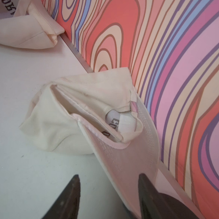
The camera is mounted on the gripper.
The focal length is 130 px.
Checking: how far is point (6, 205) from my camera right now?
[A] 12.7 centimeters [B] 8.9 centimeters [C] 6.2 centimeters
A

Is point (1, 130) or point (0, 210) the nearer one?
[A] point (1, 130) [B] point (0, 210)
B

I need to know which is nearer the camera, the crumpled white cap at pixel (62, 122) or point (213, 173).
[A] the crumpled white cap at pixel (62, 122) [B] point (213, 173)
A

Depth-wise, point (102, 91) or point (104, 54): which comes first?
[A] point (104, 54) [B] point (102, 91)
B

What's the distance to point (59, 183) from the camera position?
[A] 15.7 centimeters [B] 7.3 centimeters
A

